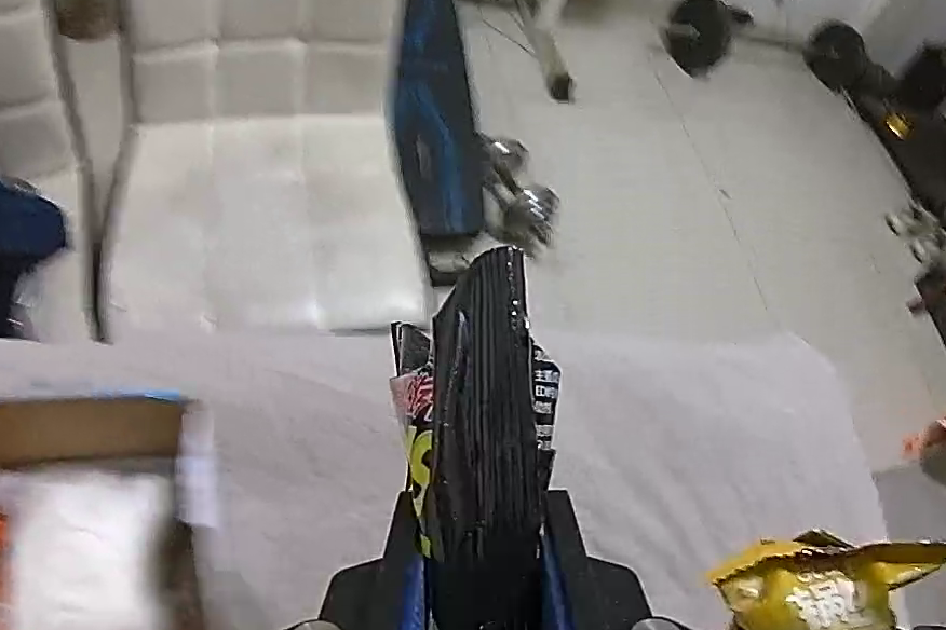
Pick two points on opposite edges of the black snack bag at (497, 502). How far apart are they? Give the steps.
Real size ≈ 2.1 cm
Edges: (414, 501), (545, 504)
Size in pixels = √((545 − 414)² + (504 − 501)²) = 131 px
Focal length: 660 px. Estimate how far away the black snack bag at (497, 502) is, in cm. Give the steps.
Distance = focal length × real size ÷ size in pixels = 660 × 2.1 ÷ 131 = 10.6 cm
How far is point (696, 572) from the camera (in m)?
0.429
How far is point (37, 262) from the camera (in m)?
0.723
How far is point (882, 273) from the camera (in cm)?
187.2
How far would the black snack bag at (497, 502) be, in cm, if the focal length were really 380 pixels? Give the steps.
Distance = focal length × real size ÷ size in pixels = 380 × 2.1 ÷ 131 = 6.1 cm
